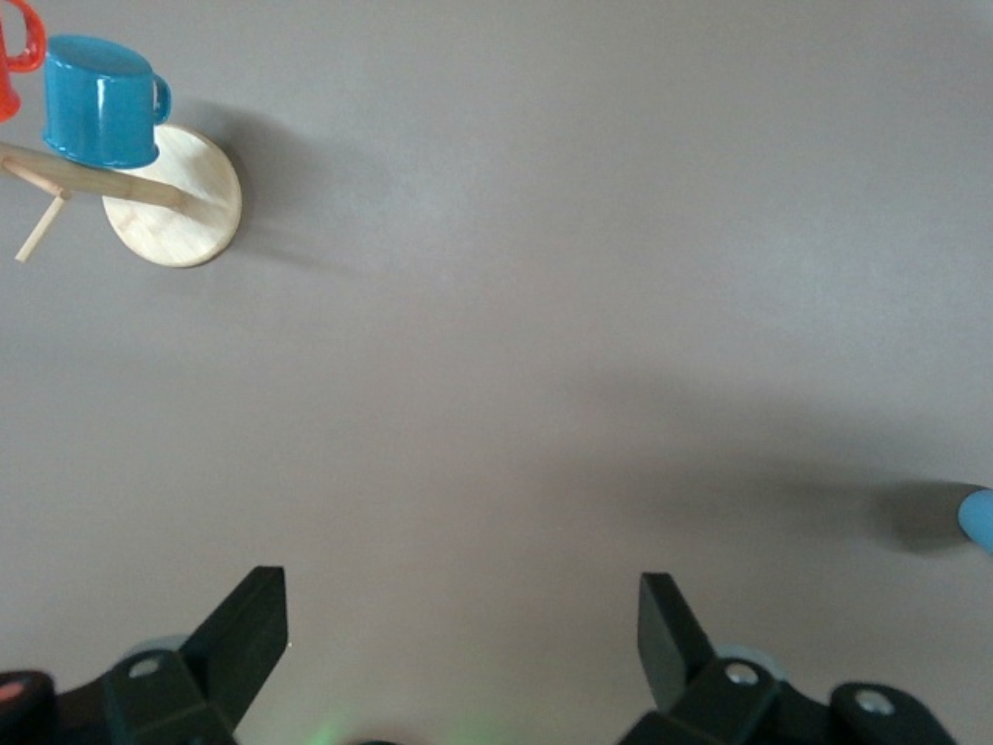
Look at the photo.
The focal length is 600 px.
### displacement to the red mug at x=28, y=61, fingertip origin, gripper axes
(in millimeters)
274 millimeters left, 235 millimeters up, 216 millimeters forward

